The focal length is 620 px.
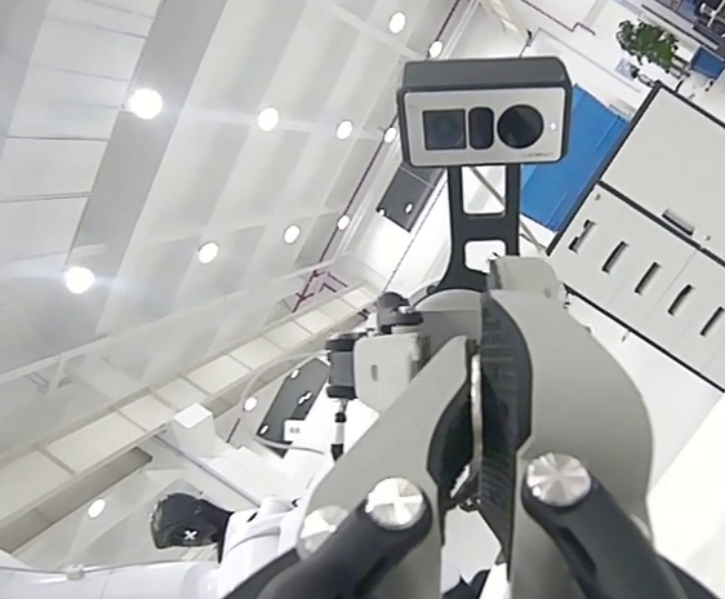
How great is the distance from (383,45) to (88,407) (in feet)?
13.891

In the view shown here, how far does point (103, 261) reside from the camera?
4713mm

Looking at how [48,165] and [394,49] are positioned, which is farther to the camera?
[394,49]

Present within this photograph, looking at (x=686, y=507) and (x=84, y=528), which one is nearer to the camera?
(x=686, y=507)

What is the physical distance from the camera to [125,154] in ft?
14.278

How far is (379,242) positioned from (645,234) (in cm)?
469.9

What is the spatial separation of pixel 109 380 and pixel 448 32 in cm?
486.8

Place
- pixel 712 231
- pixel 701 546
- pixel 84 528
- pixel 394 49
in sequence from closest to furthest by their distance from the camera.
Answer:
pixel 701 546
pixel 712 231
pixel 84 528
pixel 394 49

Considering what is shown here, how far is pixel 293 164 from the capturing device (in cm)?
590.6

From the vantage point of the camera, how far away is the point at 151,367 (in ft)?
18.952

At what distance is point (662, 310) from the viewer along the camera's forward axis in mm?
2138

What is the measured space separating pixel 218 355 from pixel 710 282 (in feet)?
17.371

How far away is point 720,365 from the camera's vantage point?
208.0cm

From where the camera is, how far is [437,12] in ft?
21.678

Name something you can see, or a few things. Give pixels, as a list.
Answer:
- key (472, 406)

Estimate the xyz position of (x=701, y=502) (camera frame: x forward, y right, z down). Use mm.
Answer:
(458, 277, 164)

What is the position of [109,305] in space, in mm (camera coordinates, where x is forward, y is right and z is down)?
(4948, -1904, 41)

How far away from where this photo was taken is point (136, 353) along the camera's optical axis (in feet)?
17.927
